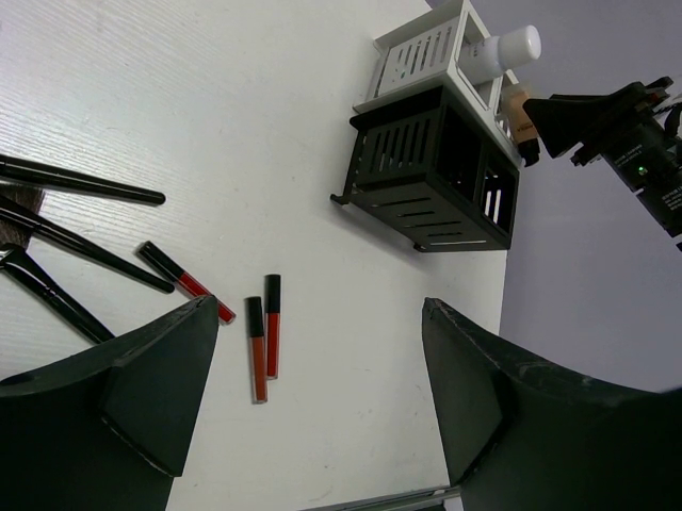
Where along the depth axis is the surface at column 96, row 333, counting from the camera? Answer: Approx. 30.5 centimetres
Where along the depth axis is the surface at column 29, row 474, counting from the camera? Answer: Approx. 6.2 centimetres
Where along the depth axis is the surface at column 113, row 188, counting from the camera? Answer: Approx. 31.5 centimetres
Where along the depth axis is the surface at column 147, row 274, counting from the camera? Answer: Approx. 33.4 centimetres
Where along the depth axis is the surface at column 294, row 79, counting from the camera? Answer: Approx. 44.7 centimetres
